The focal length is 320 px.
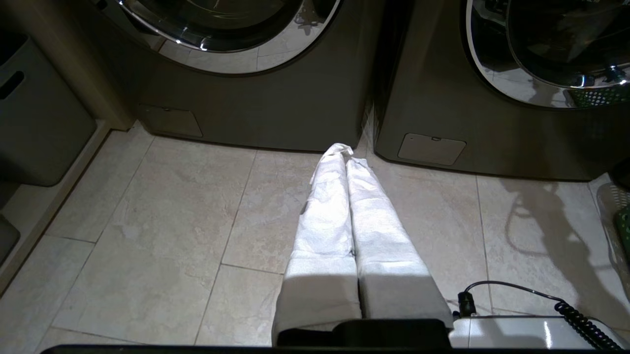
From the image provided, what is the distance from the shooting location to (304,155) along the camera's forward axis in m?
1.01

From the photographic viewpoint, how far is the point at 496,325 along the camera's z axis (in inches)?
28.30

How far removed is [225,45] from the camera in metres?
0.69

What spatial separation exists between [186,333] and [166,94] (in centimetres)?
60.5

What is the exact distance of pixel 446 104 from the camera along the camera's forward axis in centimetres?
75.5

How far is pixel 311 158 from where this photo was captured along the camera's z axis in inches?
39.67

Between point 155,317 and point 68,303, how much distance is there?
223 mm

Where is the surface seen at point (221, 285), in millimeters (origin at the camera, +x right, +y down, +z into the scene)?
(-231, 262, 796)

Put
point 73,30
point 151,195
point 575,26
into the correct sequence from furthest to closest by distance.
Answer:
point 151,195 > point 73,30 > point 575,26

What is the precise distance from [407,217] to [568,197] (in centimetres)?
49.4

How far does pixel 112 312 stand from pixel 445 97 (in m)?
0.94

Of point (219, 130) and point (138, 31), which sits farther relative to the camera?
point (219, 130)

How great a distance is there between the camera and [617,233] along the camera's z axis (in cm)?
86.6

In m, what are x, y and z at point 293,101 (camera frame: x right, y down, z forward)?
(-0.053, -0.206, 0.821)

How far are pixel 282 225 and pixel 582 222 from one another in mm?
847

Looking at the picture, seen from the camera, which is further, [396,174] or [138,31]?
[396,174]

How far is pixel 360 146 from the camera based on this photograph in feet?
3.38

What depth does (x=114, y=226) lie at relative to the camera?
873 millimetres

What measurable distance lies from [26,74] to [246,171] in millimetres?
559

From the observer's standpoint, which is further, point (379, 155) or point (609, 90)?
point (379, 155)

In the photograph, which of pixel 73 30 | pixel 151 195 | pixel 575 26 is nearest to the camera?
pixel 575 26

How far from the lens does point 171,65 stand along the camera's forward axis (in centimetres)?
75.4

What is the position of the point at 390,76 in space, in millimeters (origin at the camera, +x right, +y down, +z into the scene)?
(185, -254, 769)
